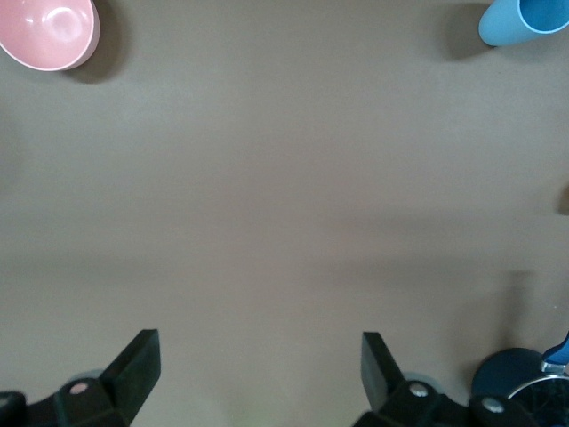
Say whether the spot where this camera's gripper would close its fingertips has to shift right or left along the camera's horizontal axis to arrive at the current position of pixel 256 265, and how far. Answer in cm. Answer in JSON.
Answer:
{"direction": "left", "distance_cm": 4.0}

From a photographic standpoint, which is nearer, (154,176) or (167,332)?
(154,176)

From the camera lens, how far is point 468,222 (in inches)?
22.24

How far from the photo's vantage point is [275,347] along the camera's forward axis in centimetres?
60.8

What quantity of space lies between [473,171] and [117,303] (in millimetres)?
630

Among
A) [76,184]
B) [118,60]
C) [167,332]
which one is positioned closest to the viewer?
[118,60]

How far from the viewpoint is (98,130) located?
52.3 centimetres

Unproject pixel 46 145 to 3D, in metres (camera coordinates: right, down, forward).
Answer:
(-0.372, -0.107, 0.527)

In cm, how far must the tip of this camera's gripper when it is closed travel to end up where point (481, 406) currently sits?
9.4

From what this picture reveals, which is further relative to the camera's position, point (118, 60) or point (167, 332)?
point (167, 332)

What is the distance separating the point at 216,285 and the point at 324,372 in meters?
0.254

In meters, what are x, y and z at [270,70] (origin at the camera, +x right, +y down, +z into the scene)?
(-0.024, -0.213, 0.508)

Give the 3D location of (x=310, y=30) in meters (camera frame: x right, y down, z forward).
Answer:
(0.035, -0.269, 0.499)

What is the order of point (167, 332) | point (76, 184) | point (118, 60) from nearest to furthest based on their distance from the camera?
point (118, 60) < point (76, 184) < point (167, 332)

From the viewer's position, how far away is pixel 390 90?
1.701ft

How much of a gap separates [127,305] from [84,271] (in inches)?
3.54

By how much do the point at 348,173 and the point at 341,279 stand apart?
0.180 meters

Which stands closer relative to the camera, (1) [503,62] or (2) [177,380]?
(1) [503,62]

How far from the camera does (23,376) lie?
613mm

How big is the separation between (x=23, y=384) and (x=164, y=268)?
13.82 inches

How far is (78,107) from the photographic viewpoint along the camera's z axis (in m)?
0.515

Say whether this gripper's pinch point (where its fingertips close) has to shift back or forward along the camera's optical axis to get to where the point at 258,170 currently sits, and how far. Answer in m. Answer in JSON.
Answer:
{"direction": "forward", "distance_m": 0.374}

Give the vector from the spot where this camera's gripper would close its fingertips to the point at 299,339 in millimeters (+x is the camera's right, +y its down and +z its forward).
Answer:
(33, 159, 441)

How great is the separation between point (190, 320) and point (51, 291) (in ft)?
0.789

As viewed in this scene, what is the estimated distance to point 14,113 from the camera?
516mm

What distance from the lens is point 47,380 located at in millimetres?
615

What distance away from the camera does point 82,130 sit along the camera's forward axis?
1.715 ft
